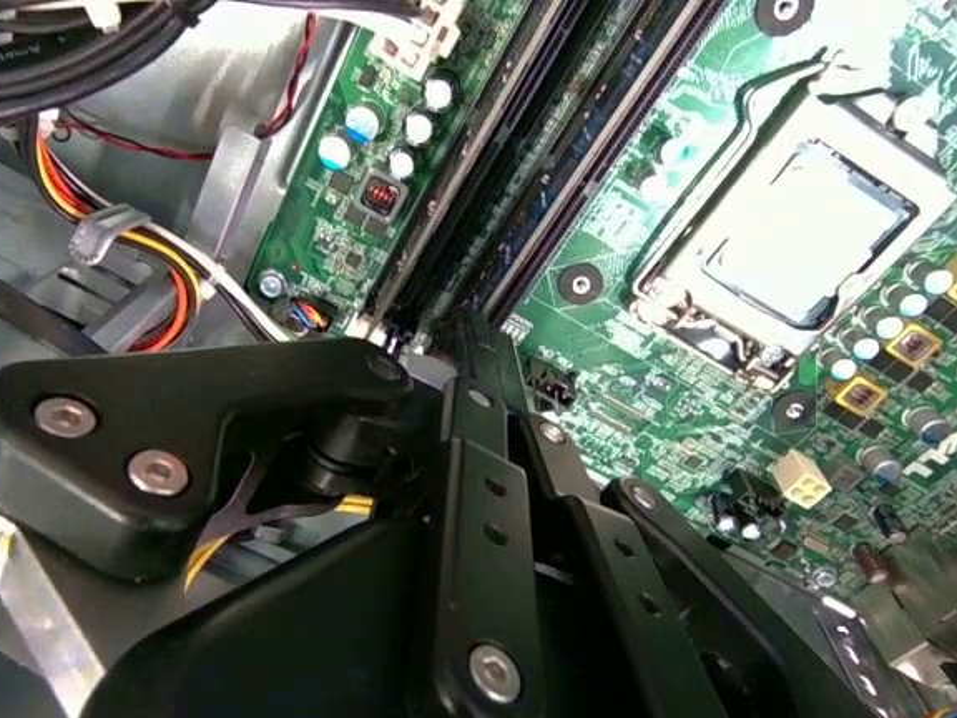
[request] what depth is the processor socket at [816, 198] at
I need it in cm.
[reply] 15.6
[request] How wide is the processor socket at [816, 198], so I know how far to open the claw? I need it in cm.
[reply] 5.2
